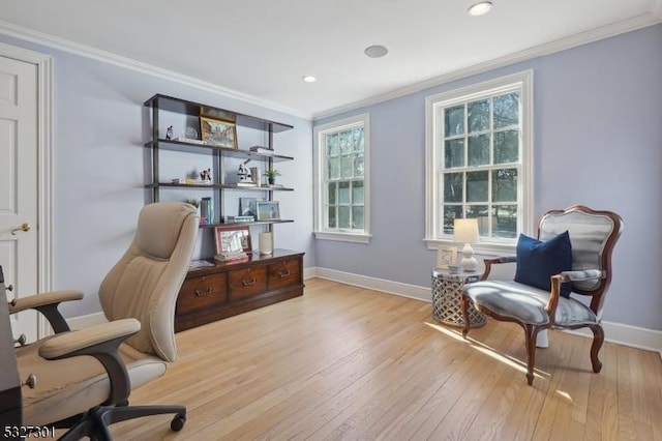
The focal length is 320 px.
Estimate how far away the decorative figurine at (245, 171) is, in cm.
377.3
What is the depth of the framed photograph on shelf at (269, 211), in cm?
410.5
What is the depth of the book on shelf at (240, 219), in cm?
370.5
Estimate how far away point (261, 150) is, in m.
3.84
